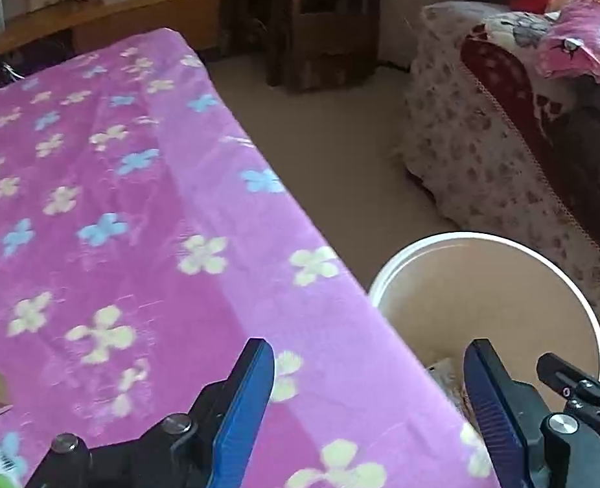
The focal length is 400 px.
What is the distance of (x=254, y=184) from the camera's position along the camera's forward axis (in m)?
0.344

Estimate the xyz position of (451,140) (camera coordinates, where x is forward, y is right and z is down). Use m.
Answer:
(0.819, 0.331, -0.232)

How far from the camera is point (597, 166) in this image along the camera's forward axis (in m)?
0.459

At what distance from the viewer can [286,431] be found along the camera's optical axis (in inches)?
8.06

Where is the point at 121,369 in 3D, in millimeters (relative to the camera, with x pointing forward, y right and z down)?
(225, -115, 77)

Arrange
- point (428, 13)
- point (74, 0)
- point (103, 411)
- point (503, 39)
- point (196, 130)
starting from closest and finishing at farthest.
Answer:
point (103, 411)
point (196, 130)
point (503, 39)
point (428, 13)
point (74, 0)

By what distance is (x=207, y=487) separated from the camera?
0.065 meters

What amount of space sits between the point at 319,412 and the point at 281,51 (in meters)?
1.351

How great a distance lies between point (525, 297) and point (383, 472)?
0.341 metres

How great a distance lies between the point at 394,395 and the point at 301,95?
1315mm

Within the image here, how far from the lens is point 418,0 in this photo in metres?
1.309

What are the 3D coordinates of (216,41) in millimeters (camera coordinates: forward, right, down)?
(1328, -337, -746)

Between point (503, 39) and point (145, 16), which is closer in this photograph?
point (503, 39)

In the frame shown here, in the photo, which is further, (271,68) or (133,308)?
(271,68)

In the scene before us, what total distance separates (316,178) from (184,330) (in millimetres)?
849

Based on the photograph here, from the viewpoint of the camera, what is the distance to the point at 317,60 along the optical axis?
1308mm

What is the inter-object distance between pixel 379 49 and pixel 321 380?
157.9 cm

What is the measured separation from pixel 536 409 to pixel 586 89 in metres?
0.590

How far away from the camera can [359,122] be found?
1253 mm

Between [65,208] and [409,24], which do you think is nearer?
[65,208]

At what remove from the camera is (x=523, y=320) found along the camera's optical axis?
445 mm

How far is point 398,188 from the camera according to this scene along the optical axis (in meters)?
1.037

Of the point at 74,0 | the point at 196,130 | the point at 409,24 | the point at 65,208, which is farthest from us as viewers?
the point at 409,24
